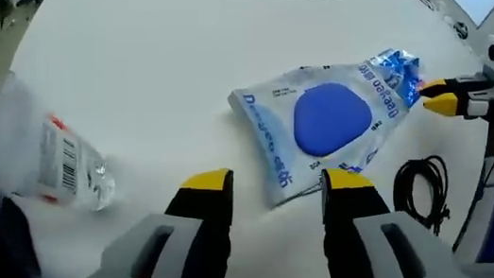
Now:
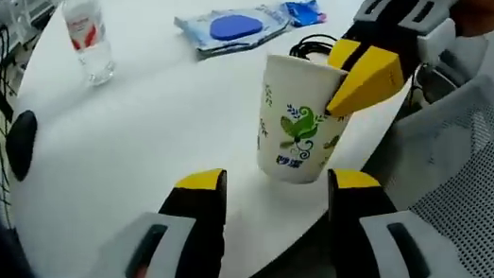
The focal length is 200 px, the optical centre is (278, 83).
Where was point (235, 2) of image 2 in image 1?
[325, 33]
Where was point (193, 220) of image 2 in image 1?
on the gripper
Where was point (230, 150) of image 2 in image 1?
out of view
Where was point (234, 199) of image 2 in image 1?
out of view
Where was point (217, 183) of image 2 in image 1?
on the gripper
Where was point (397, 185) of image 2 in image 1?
out of view
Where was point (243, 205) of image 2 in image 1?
out of view
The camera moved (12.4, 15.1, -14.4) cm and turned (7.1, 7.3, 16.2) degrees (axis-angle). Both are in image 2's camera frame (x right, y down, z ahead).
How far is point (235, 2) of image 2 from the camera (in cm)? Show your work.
In image 1: (325, 33)
Lens distortion: too large to triangulate
Depth by eye ≈ 46.8 cm
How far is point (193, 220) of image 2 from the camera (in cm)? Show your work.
In image 1: it moves with the camera, so can't triangulate
Depth by eye ≈ 6.1 cm
